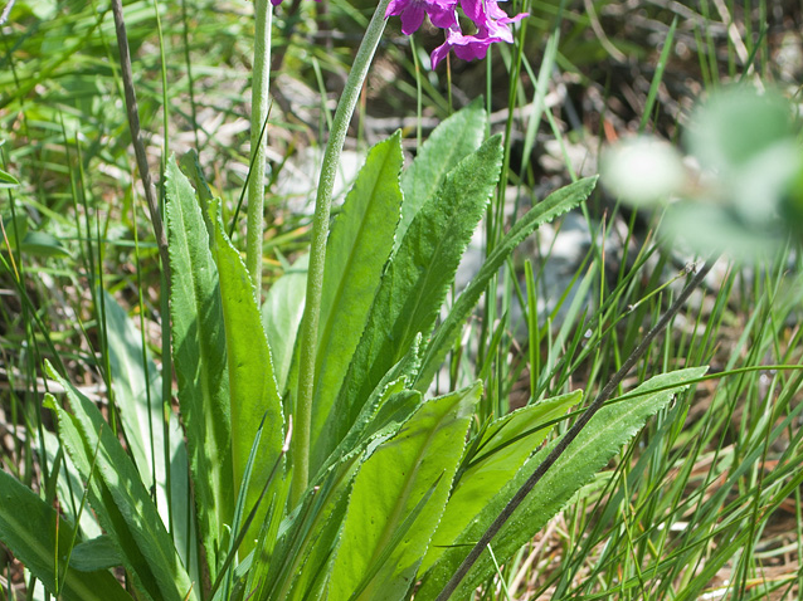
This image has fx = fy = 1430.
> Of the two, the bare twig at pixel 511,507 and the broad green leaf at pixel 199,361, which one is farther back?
The broad green leaf.
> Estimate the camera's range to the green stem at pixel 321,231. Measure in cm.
53.9cm.
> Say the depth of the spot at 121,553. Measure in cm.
55.9cm.
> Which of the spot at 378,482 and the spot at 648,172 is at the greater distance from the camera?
The spot at 378,482.
